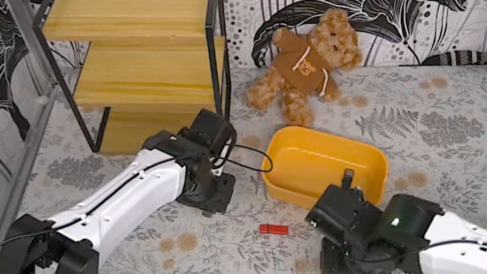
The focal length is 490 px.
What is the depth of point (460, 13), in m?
1.152
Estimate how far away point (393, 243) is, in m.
0.540
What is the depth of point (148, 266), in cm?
91.8
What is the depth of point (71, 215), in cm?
49.8
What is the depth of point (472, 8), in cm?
114.3
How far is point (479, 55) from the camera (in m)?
1.218
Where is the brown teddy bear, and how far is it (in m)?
(308, 67), 1.122 m
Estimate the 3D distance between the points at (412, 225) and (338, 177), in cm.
48.2
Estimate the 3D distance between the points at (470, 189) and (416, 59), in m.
0.387
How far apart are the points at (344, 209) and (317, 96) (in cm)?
57.7
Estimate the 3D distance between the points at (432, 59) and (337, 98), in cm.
28.2
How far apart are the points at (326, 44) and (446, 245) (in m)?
0.657
